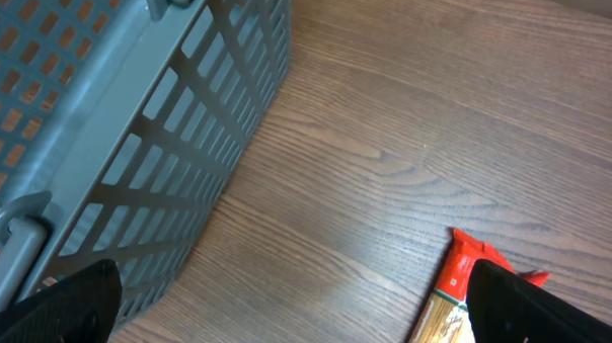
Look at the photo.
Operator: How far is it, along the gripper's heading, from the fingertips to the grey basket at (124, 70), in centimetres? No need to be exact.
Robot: 7 cm.
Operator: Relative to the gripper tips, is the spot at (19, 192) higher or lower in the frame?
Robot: Higher.
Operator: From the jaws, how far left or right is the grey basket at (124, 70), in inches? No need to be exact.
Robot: 3 in to the left.
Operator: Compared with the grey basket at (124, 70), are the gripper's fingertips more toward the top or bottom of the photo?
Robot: Bottom.
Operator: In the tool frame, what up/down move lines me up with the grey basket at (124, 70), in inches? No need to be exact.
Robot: 2 in up.
